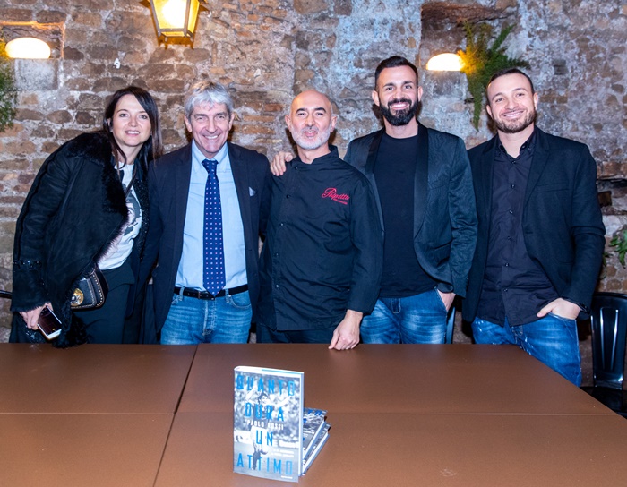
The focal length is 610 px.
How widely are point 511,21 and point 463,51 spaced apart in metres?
0.39

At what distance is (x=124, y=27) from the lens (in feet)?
12.8

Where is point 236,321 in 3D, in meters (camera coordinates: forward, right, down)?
(2.91, -0.37, 0.38)

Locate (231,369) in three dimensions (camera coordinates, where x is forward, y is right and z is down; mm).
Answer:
(2156, -292, 448)

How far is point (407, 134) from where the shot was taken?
10.0ft

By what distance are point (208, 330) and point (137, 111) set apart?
109cm

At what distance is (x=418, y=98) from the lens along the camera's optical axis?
10.0ft

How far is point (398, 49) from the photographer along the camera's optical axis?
400cm

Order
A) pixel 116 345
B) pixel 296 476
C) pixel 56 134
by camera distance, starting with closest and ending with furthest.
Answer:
pixel 296 476 → pixel 116 345 → pixel 56 134

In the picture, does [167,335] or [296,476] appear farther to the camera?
[167,335]

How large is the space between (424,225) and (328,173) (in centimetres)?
52

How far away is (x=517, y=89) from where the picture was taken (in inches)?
111

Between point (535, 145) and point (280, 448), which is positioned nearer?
point (280, 448)

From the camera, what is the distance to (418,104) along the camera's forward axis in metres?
3.10

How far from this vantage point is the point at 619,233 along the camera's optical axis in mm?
4539

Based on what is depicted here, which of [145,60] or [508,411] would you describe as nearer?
[508,411]

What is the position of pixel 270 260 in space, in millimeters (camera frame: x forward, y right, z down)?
(2859, -201, 78)

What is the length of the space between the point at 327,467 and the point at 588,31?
4.06 metres

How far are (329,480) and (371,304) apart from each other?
130 centimetres

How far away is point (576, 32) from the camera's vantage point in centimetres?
436

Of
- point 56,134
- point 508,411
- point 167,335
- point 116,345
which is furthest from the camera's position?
point 56,134

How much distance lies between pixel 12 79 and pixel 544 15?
12.0 feet

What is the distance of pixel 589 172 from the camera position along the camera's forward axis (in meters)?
2.72
